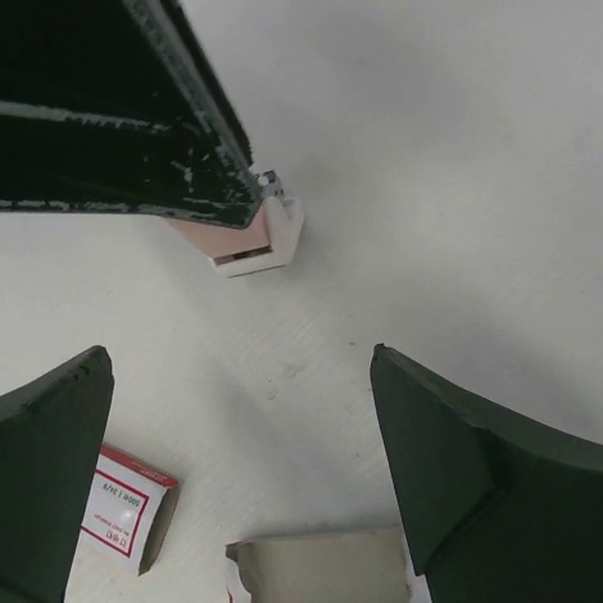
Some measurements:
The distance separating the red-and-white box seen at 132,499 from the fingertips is 10.2 centimeters.
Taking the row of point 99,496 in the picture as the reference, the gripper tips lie above it.
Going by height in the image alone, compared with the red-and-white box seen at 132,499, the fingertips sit higher.
